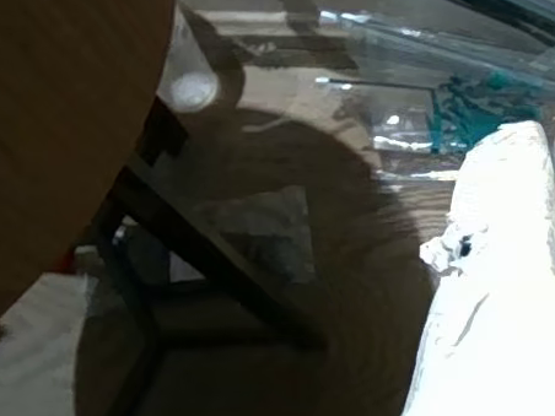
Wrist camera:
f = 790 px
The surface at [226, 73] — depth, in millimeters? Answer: Roughly 923mm from the viewpoint.
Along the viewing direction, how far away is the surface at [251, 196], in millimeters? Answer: Roughly 852mm from the viewpoint.
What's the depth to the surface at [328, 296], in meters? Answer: Roughly 0.788m.
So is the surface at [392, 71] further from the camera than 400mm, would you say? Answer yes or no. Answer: Yes
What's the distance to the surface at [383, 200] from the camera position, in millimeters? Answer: 809mm, roughly.
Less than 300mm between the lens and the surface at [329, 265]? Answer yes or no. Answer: No
